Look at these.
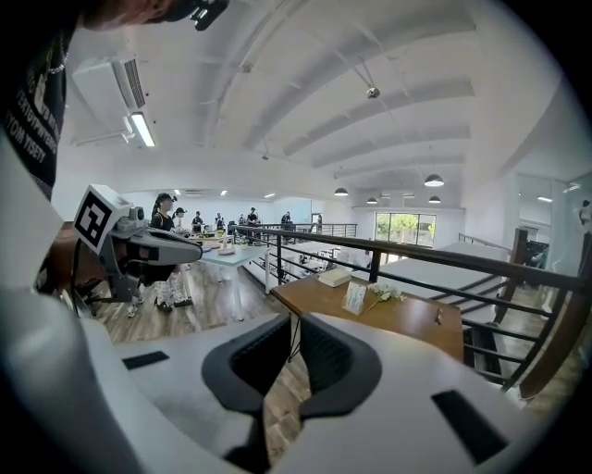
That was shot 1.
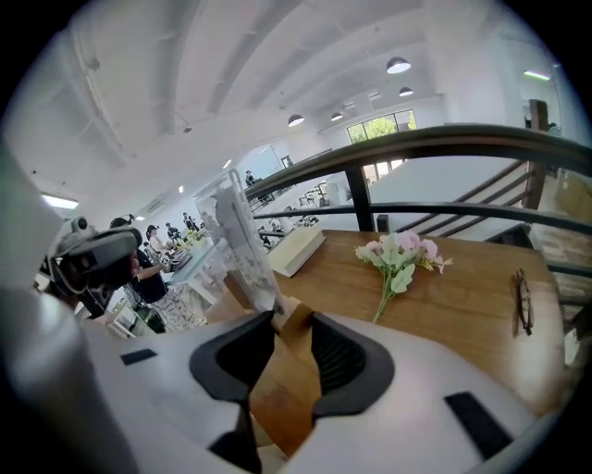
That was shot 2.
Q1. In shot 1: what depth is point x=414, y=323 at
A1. 0.46 m.

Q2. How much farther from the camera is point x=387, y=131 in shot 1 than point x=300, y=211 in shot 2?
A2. 2.07 m.

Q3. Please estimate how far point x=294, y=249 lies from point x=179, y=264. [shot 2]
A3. 1.52 m.

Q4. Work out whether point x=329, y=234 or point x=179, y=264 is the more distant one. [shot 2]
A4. Point x=179, y=264.

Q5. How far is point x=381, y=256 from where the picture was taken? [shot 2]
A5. 0.30 m.

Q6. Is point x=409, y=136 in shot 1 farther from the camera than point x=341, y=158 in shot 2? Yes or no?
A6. Yes.

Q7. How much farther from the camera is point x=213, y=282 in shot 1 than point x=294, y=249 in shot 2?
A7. 1.93 m.

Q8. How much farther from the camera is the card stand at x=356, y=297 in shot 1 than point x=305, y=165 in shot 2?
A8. 0.09 m.

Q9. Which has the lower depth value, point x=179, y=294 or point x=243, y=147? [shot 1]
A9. Point x=179, y=294.

